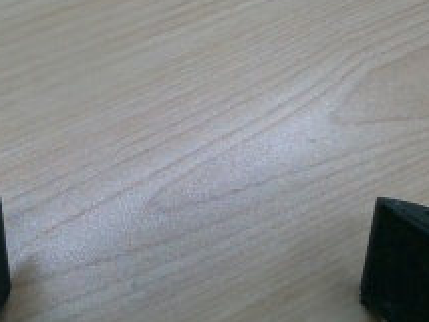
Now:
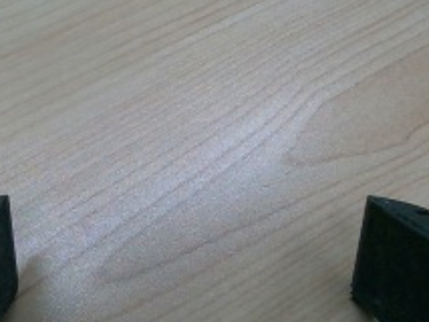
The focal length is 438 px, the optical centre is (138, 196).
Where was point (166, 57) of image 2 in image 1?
[222, 18]
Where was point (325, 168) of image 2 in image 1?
[369, 128]
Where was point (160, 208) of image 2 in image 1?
[210, 152]
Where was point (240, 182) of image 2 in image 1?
[287, 135]
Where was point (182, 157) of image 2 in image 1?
[233, 109]
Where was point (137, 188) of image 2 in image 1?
[190, 132]
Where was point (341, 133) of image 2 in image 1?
[387, 99]
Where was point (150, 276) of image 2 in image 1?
[197, 210]
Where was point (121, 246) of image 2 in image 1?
[172, 182]
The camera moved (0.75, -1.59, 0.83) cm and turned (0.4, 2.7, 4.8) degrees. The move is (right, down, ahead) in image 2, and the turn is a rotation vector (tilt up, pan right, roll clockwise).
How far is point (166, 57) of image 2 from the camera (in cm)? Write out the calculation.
Match in image 1: (222, 18)
Lens distortion: small
Corrected for the turn = (222, 18) rotated by (-0.4, -2.7, -4.8) degrees = (186, 17)
Disparity in y = 17 - 57 = -40 px
Pixels from centre = 17 - 196 = -179 px
Depth = (focal length * move down - pixels from centre * move ahead) / disparity = (438 * (-1.59) - (-179) * 0.83) / (-40) = (-696.42 - (-148.57)) / (-40) = -547.85 / (-40) = 13.7 cm
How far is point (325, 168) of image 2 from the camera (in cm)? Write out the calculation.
Match in image 1: (369, 128)
Lens distortion: small
Corrected for the turn = (369, 128) rotated by (-0.4, -2.7, -4.8) degrees = (337, 115)
Disparity in y = 115 - 168 = -53 px
Pixels from centre = 115 - 196 = -81 px
Depth = (focal length * move down - pixels from centre * move ahead) / disparity = (438 * (-1.59) - (-81) * 0.83) / (-53) = (-696.42 - (-67.23)) / (-53) = -629.19 / (-53) = 11.9 cm
